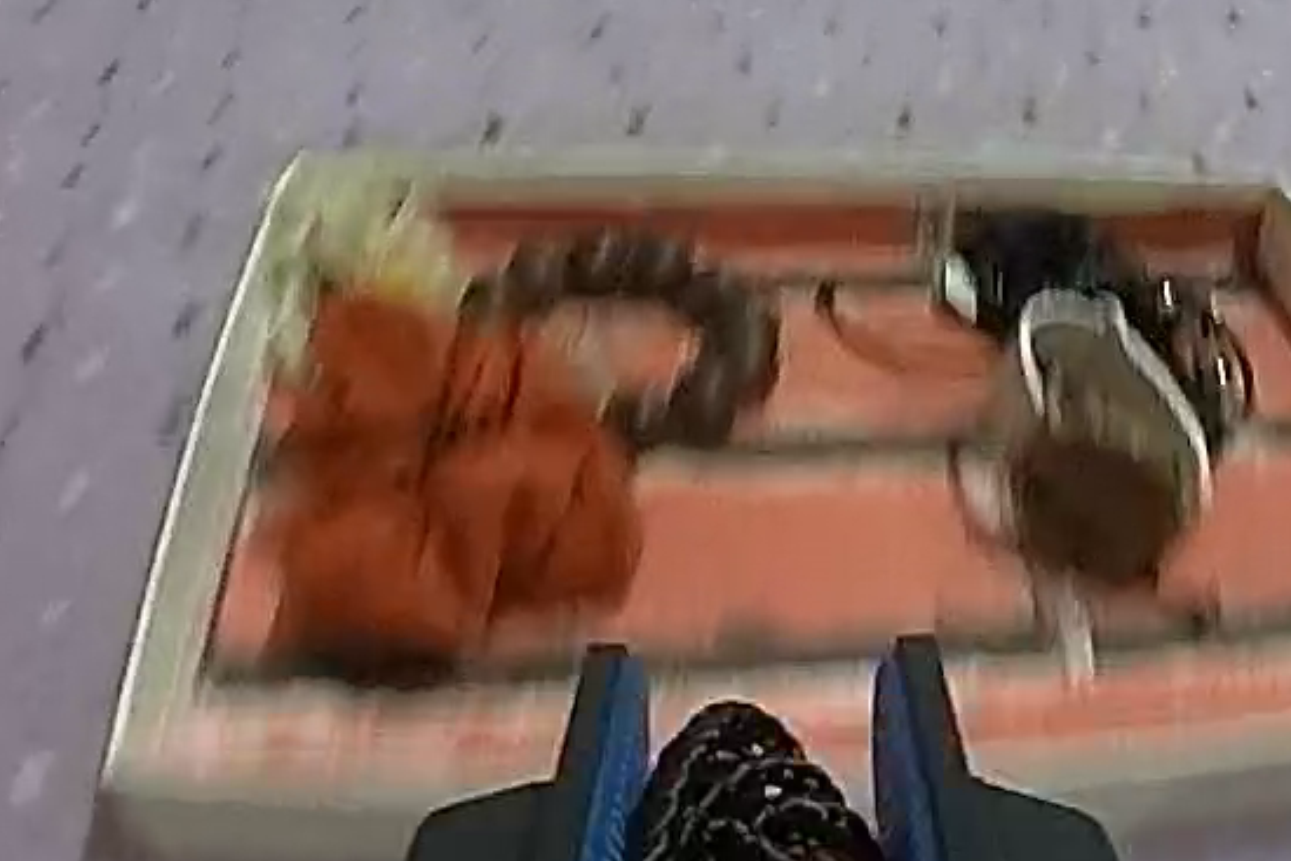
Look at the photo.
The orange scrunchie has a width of 3.1 inches.
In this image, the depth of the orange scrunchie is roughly 12.4 inches.
